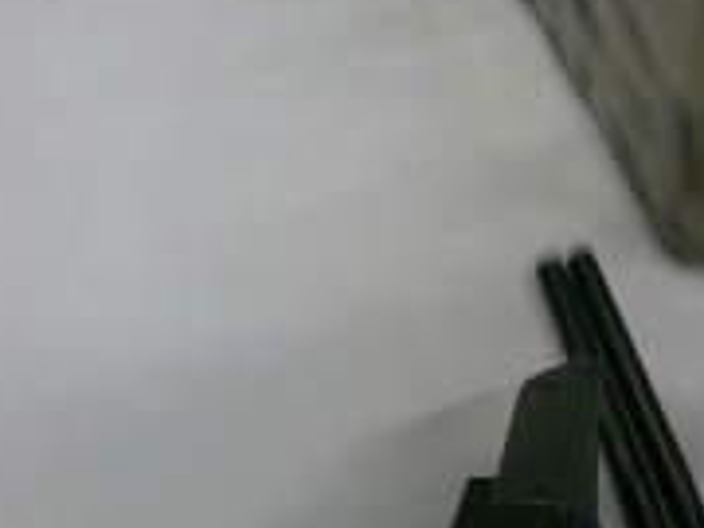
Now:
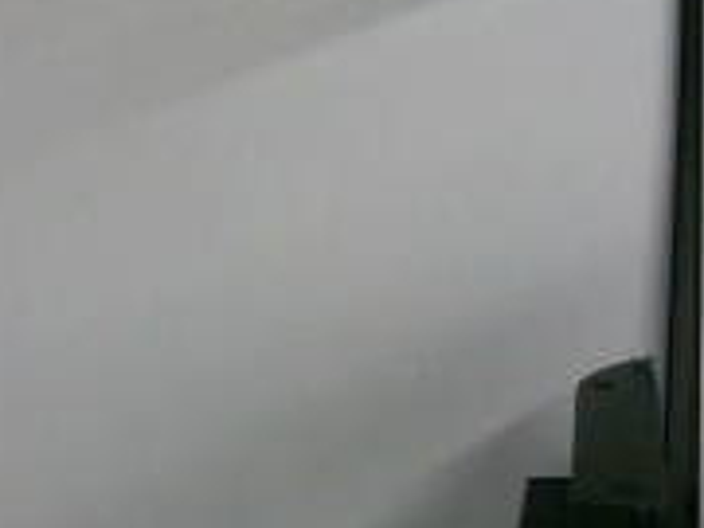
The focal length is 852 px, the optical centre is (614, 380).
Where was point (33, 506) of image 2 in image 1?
out of view
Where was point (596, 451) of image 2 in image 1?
on the gripper
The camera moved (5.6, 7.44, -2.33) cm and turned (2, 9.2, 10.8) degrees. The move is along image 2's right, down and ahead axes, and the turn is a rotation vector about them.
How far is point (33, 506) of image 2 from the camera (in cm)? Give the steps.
Match in image 1: out of view, so can't triangulate
Depth ≈ 11.0 cm
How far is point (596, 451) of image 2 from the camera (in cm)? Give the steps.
Match in image 1: it moves with the camera, so can't triangulate
Depth ≈ 8.2 cm
